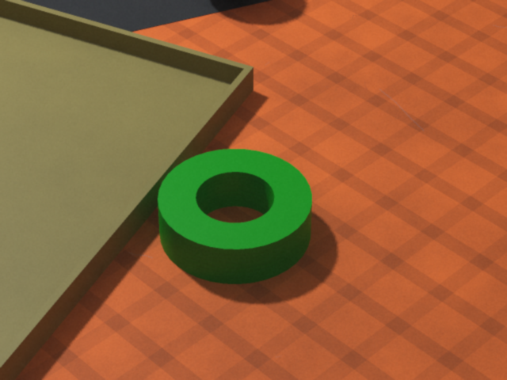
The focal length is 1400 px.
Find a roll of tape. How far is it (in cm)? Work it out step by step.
Position in the image: (239, 242)
Opposite edges: (158, 216), (310, 216)
Size in the image = 310 - 158 = 152 px
True size ≈ 6.1 cm
Distance from the camera = focal length · true size / size in the image = 1400 · 6.1 / 152 = 56.2 cm
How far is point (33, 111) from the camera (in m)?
0.637
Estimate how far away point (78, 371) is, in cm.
52.1
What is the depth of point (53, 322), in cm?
53.3
